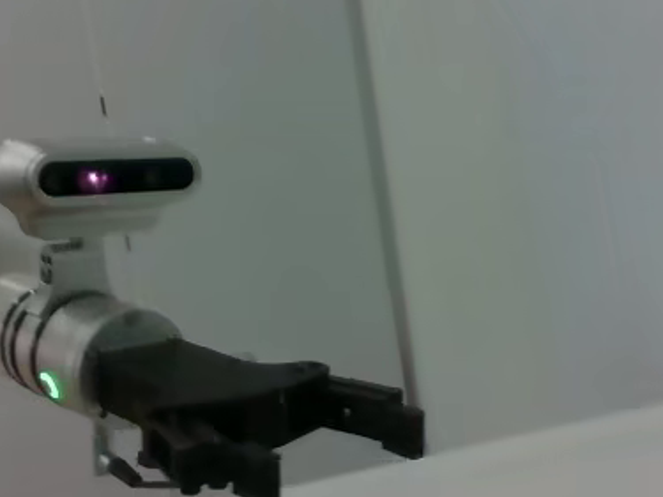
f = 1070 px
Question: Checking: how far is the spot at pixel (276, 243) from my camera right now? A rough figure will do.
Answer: 1.5 m.

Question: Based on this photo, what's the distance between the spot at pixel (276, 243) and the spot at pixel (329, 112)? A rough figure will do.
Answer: 0.2 m.

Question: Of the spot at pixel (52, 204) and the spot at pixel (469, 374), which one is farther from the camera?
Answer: The spot at pixel (469, 374).

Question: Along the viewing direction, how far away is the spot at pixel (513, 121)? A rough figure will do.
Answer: 1.1 m.

